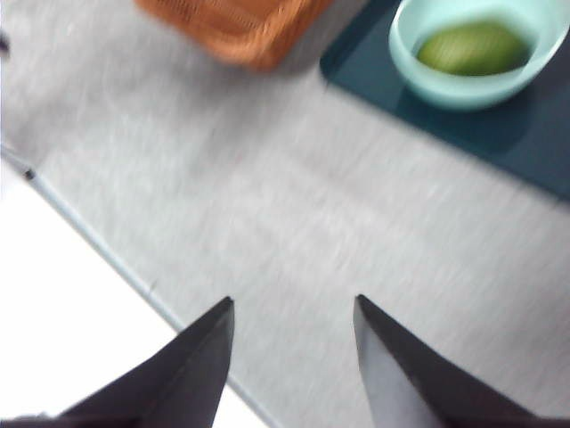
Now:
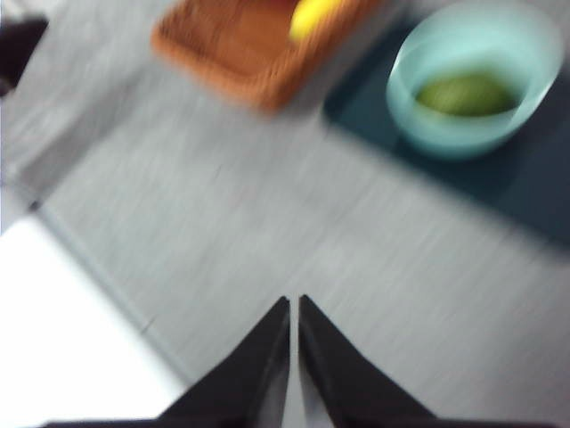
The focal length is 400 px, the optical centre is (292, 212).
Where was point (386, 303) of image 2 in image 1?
[388, 264]
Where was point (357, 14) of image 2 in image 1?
out of view
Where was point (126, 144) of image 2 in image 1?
[115, 107]
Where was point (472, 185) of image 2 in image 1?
[476, 143]
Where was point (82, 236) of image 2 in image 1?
[76, 204]
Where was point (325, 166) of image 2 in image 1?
[324, 126]
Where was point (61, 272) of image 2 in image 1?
[57, 240]
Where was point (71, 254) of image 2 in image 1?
[66, 222]
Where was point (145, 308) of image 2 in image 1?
[145, 275]
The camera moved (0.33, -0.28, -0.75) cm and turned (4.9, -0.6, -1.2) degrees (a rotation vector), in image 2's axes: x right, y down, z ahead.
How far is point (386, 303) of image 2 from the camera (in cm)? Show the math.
Match in image 1: (388, 264)
Lens distortion: small
Without the rotation = (388, 264) rotated by (-4.9, 0.6, 1.2) degrees = (392, 302)
Disparity in x = 392 − 386 = 6 px, too small to triangulate
Depth by eye ≈ 31.7 cm
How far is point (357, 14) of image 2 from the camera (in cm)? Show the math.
Match in image 1: out of view, so can't triangulate
Depth by eye ≈ 43.2 cm
